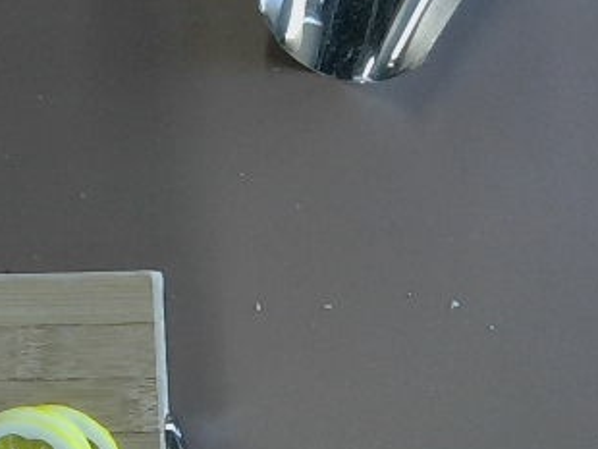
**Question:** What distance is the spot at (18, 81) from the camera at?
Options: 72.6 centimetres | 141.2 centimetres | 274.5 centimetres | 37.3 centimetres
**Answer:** 37.3 centimetres

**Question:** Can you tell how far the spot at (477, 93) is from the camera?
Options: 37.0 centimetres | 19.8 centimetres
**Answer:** 37.0 centimetres

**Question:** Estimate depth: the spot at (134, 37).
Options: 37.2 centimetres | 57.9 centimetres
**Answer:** 37.2 centimetres

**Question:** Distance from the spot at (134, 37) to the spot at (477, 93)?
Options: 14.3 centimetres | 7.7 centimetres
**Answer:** 14.3 centimetres

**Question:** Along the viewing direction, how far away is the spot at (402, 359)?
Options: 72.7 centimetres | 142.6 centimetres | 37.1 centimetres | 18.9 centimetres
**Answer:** 37.1 centimetres

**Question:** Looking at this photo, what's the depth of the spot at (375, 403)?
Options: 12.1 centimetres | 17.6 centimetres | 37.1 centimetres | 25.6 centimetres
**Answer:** 37.1 centimetres

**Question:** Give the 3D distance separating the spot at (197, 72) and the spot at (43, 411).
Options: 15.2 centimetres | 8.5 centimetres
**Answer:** 15.2 centimetres

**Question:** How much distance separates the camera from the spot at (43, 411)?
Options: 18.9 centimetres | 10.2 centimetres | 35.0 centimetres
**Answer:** 35.0 centimetres

